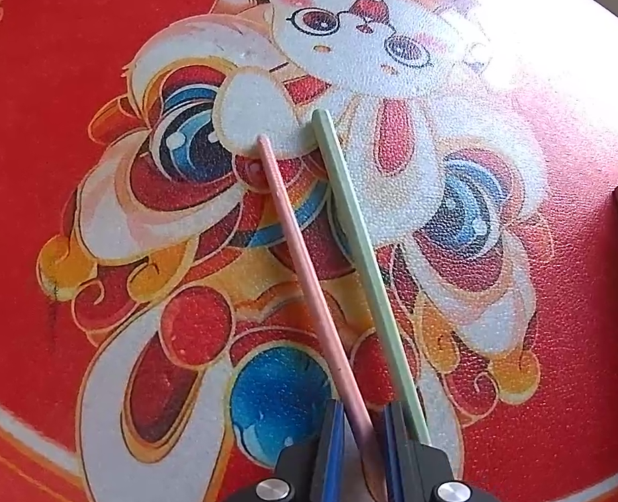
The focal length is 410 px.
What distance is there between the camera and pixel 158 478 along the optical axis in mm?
108

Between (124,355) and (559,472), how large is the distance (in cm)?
16.9

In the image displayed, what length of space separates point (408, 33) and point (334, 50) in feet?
0.18

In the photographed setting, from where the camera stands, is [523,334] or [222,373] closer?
[222,373]

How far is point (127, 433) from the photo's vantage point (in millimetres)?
112

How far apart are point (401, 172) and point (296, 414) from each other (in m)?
0.10

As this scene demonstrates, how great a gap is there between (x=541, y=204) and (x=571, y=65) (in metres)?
0.17

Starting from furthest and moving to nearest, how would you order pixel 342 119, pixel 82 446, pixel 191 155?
pixel 342 119
pixel 191 155
pixel 82 446

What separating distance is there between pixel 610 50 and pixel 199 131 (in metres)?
0.40

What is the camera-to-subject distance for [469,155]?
0.599 feet

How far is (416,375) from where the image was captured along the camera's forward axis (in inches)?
5.31

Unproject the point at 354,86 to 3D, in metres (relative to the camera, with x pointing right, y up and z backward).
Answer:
(0.020, 0.079, -0.187)

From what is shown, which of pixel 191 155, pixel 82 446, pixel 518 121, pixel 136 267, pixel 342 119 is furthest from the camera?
pixel 518 121

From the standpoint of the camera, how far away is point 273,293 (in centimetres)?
13.9

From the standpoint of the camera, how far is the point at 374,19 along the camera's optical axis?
0.22 m

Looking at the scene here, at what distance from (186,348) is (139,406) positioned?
2.4 centimetres

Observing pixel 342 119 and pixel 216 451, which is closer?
pixel 216 451

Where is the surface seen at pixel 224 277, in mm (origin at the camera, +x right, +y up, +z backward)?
(-29, -9, -138)

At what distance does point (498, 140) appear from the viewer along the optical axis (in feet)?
0.63

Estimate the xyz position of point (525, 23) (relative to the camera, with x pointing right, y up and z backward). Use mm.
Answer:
(164, 191, -264)

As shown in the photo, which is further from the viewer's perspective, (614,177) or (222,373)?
(614,177)

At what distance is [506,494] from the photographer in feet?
0.40

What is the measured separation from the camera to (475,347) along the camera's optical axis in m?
0.14
